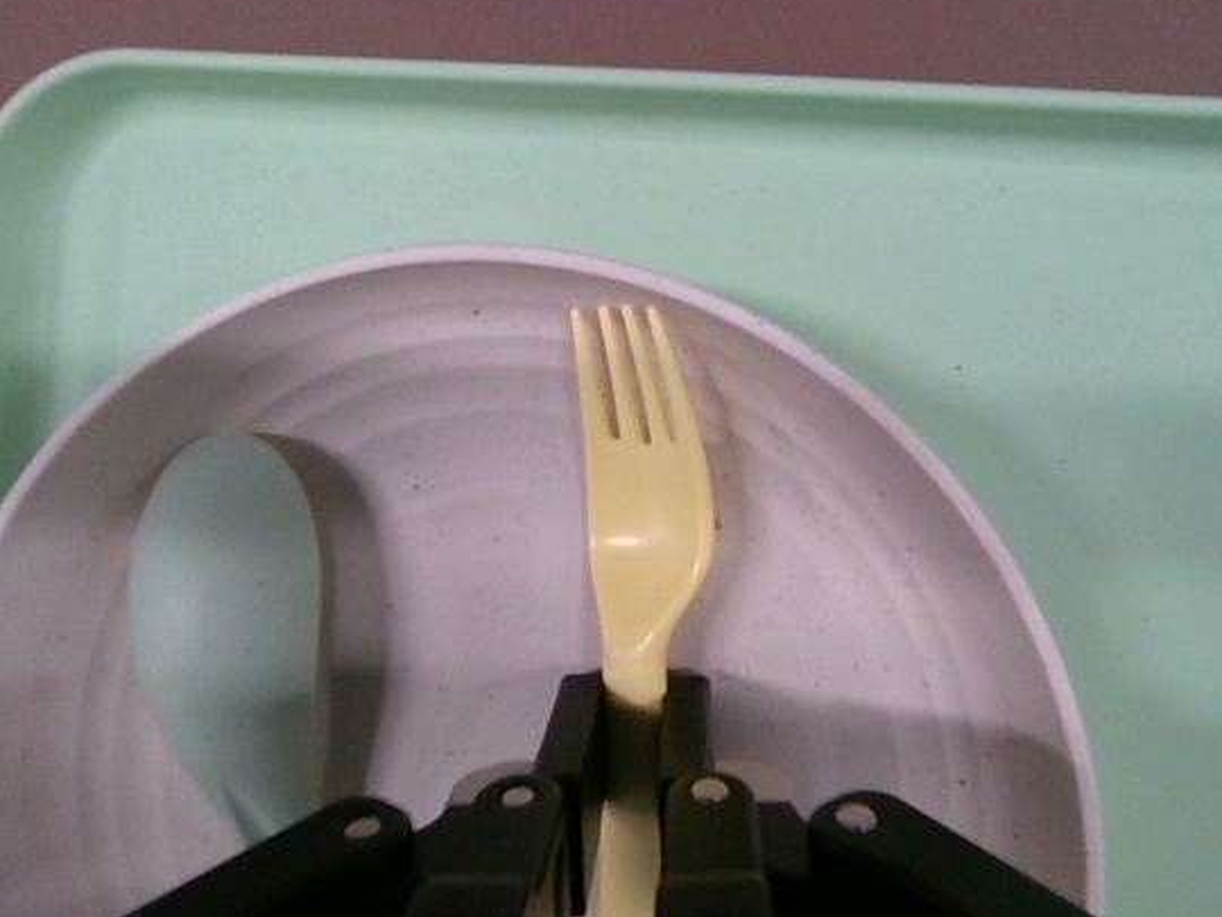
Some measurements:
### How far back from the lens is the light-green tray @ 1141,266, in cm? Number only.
15.5

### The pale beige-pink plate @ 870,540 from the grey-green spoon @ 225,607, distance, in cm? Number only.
11.1

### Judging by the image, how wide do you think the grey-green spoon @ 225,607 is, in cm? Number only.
3.3

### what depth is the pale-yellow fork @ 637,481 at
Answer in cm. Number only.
14.7

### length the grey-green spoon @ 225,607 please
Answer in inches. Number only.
2.7

